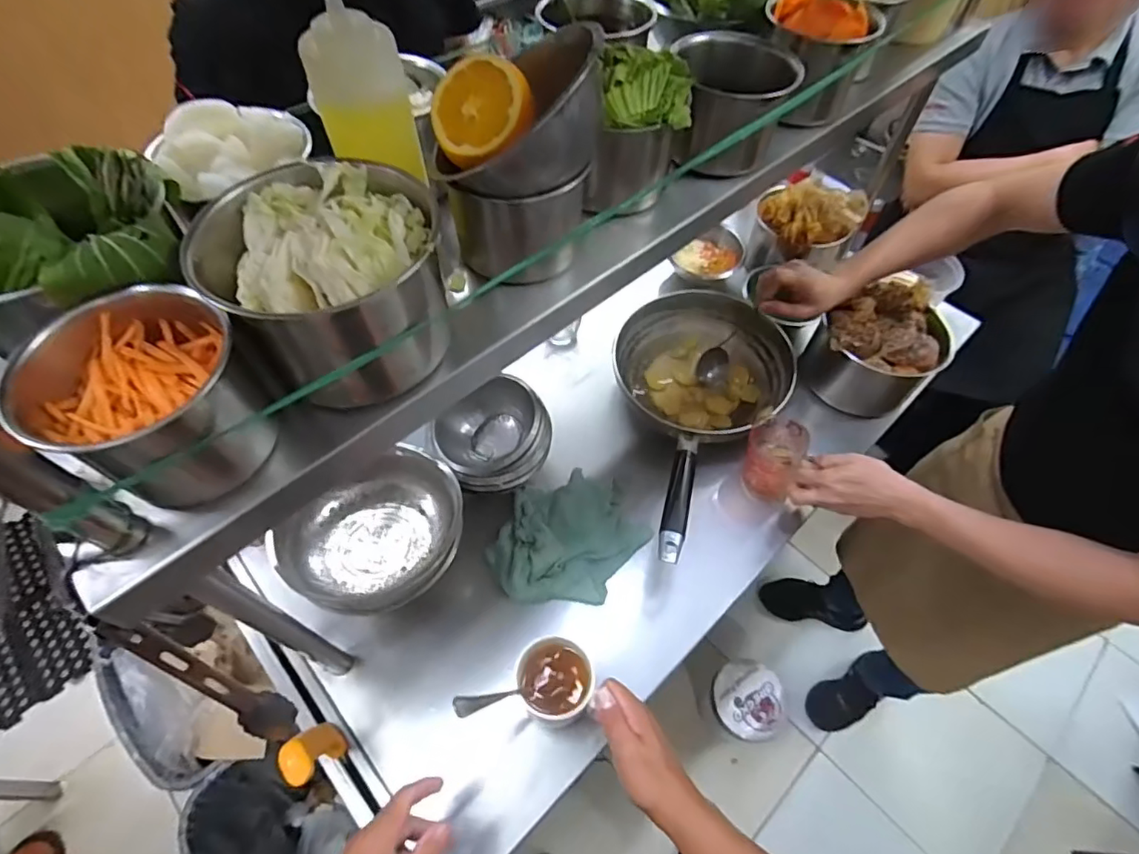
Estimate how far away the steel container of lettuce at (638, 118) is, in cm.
50.5
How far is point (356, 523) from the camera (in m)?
0.658
